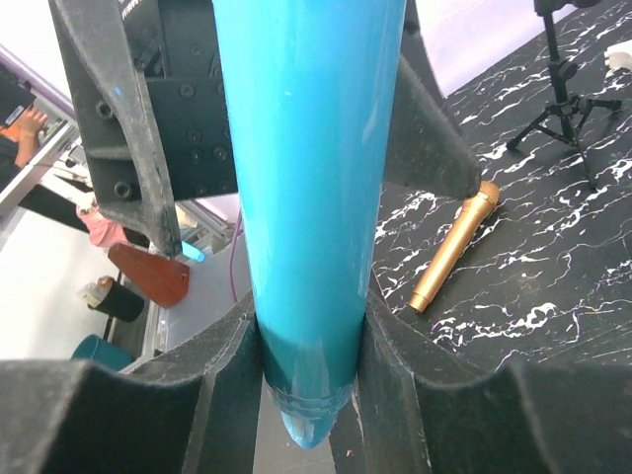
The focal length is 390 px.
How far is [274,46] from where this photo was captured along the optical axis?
61mm

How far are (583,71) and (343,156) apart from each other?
812 millimetres

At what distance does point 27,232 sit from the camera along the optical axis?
2480 mm

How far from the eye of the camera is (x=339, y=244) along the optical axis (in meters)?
0.085

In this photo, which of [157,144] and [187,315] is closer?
[157,144]

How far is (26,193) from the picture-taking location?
931 millimetres

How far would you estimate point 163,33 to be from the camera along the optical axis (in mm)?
154

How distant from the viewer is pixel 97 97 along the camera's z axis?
14.2 cm

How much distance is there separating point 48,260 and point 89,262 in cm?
28.6

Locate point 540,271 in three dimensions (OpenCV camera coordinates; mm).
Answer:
(306, 41, 524)

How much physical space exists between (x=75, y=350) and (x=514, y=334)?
2.611 m

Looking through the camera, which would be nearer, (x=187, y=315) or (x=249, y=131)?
(x=249, y=131)

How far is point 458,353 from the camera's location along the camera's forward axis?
1.721 ft

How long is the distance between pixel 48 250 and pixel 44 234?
11.9 centimetres

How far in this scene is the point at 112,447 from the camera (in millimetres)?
41

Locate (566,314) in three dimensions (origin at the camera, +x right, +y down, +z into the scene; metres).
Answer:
(0.311, 0.091, 0.477)

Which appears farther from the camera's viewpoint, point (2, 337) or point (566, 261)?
point (2, 337)
